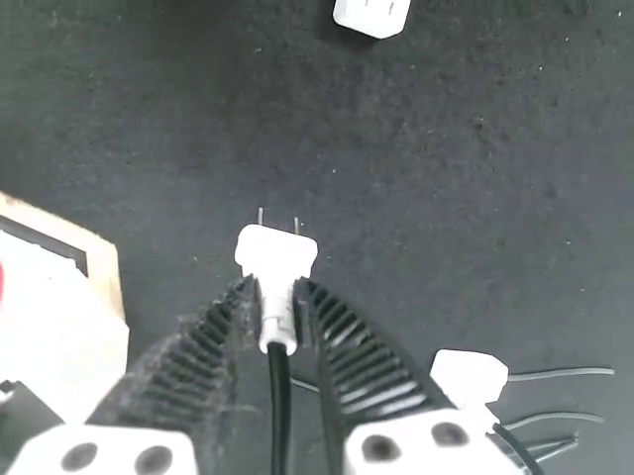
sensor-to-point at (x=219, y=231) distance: 227 mm
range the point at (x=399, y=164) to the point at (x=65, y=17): 171 mm
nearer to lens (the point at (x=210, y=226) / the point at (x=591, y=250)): the point at (x=210, y=226)
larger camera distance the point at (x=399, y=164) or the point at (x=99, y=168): the point at (x=399, y=164)
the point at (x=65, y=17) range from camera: 181 mm
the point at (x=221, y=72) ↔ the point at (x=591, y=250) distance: 282 mm
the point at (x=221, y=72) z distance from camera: 206 mm
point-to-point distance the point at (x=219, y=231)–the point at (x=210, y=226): 5 mm
